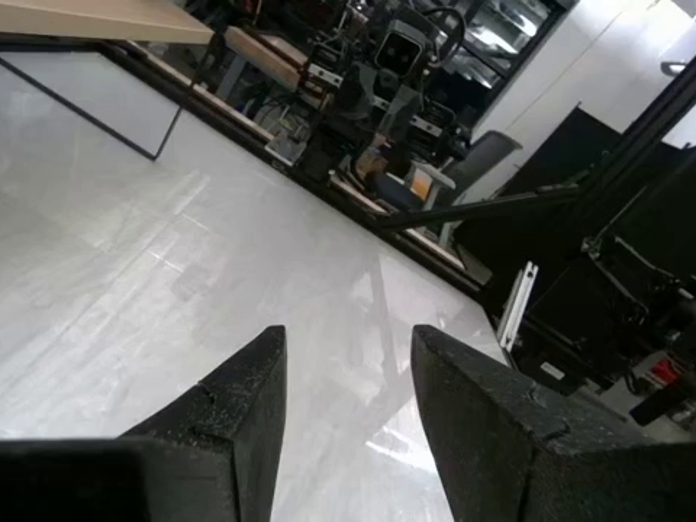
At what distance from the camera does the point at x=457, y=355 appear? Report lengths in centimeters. roughly 8.9 cm
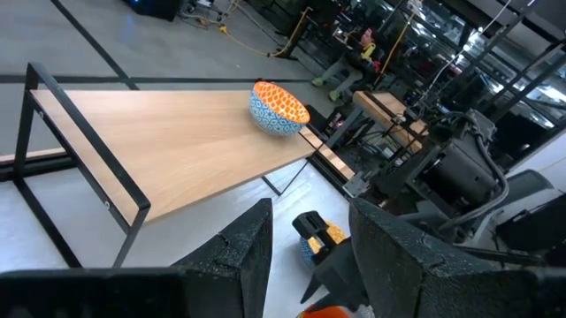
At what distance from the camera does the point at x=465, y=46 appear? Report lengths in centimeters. roughly 362.1 cm
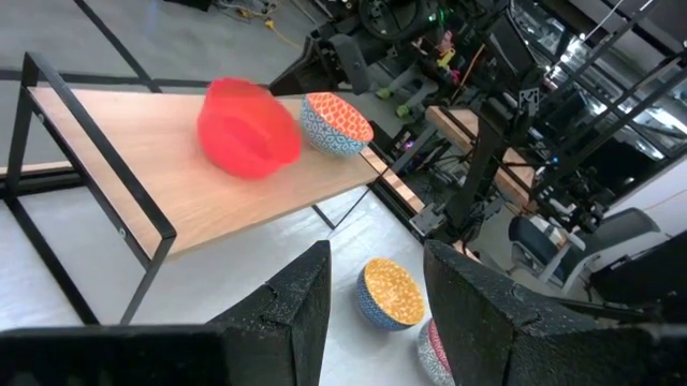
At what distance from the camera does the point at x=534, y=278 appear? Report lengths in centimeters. roughly 226.8 cm
